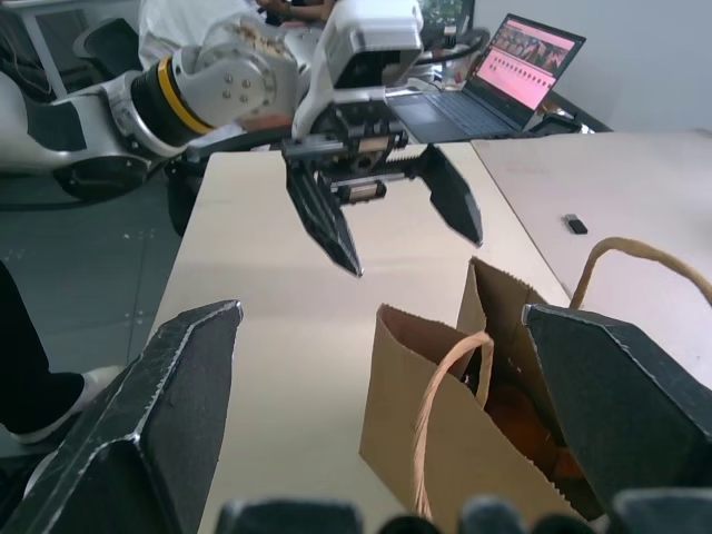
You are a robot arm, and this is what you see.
<question>Has the spot at pixel (547, 356) got more than 7 centimeters of space between it and the camera?</question>
<answer>yes</answer>
<question>Tell me which of the spot at pixel (658, 387) and the spot at pixel (75, 188) sits nearer to the lens.</question>
<answer>the spot at pixel (658, 387)</answer>
<question>what's the gap in depth from the spot at pixel (601, 487) to the spot at pixel (191, 49)
(Unit: cm)</question>
<answer>23.4 centimeters</answer>
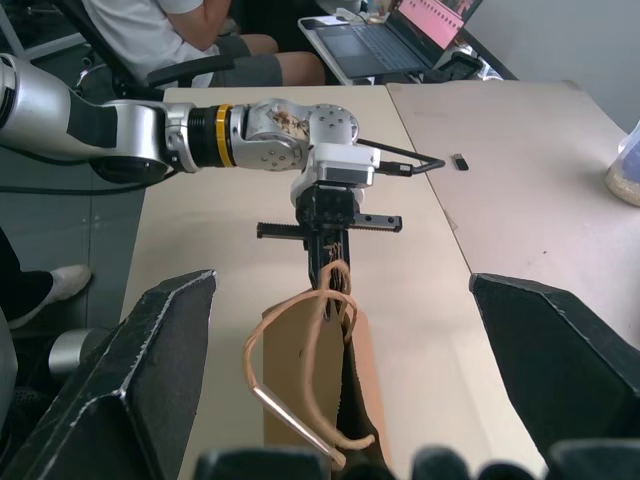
<question>Has the spot at pixel (458, 146) got more than 30 centimeters of space between it and the camera?</question>
<answer>yes</answer>
<question>Tell me which of the spot at pixel (27, 71) and the spot at pixel (360, 60) sits nearer to the lens.</question>
<answer>the spot at pixel (27, 71)</answer>
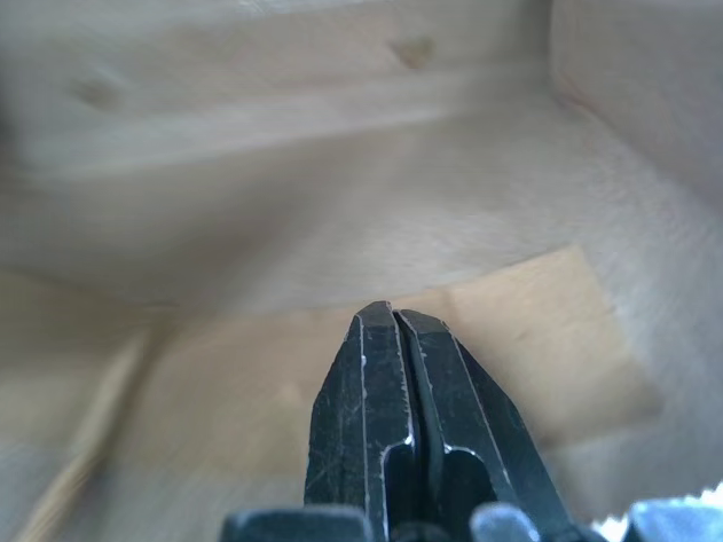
<question>Has the spot at pixel (557, 291) got more than 20 centimeters of space between it and the camera?</question>
<answer>no</answer>
<question>Tell me which of the spot at pixel (623, 460) and the spot at pixel (461, 466) sits nearer to the lens.</question>
<answer>the spot at pixel (461, 466)</answer>
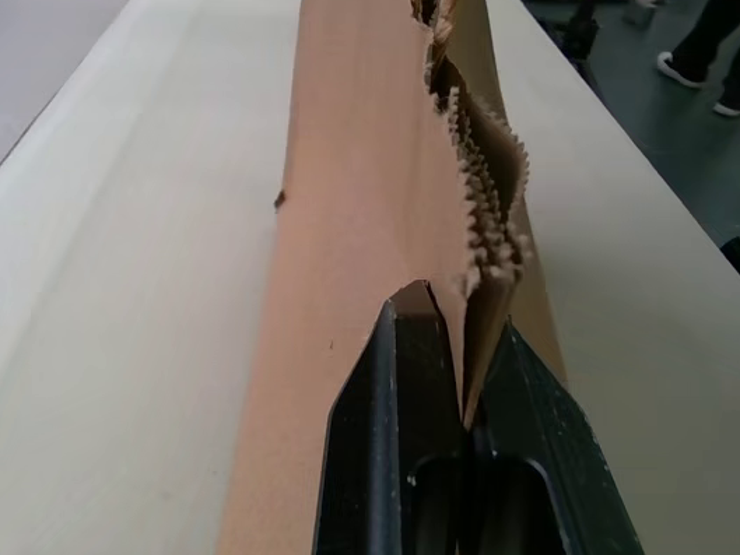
<question>Has the spot at pixel (209, 408) got more than 15 centimeters of space between it and the camera?</question>
<answer>yes</answer>
<question>Tell me which of the spot at pixel (7, 435) and the spot at pixel (168, 174) sits nearer to the lens.</question>
<answer>the spot at pixel (7, 435)</answer>
